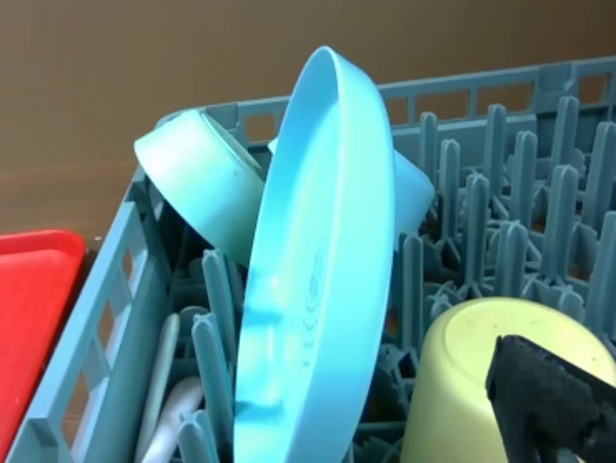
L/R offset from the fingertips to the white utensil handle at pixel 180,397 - 3.0 centimeters to the left
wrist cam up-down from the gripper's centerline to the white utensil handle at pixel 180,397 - 16.9 centimeters down
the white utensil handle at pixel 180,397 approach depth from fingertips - 14.3 centimeters
